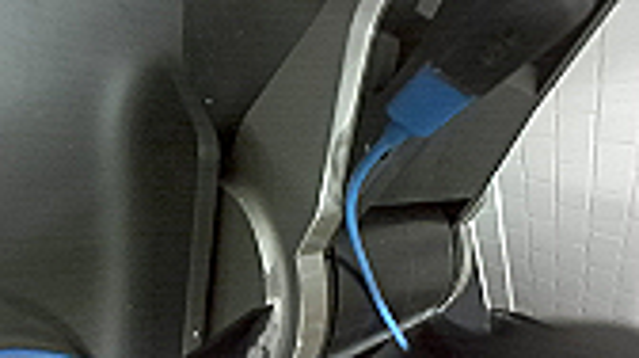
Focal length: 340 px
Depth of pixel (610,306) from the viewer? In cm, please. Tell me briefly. From the viewpoint of this photo, pixel (610,306) is 112.3 centimetres away.
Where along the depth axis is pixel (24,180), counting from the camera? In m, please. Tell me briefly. Measured from the camera, pixel (24,180) is 0.153 metres away.
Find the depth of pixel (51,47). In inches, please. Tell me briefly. The distance between the lens and pixel (51,47) is 6.2 inches.
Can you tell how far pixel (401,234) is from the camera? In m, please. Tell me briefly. From the lens, pixel (401,234) is about 0.194 metres away.
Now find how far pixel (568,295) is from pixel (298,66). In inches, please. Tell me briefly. Pixel (298,66) and pixel (568,295) sit about 57.1 inches from each other.
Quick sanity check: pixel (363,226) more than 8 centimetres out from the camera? yes
